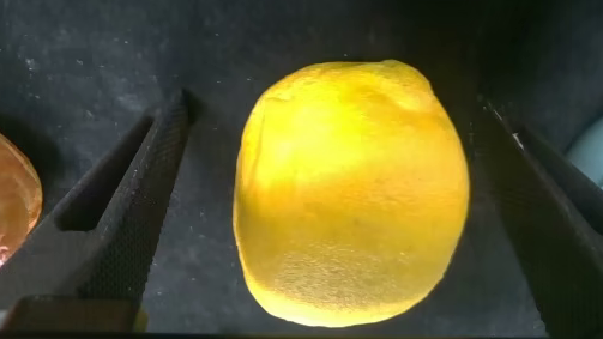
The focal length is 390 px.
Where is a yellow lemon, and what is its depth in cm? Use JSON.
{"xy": [353, 187], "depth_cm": 8.7}
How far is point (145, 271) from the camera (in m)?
0.096
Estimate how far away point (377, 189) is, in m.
0.087
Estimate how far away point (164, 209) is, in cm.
10.8
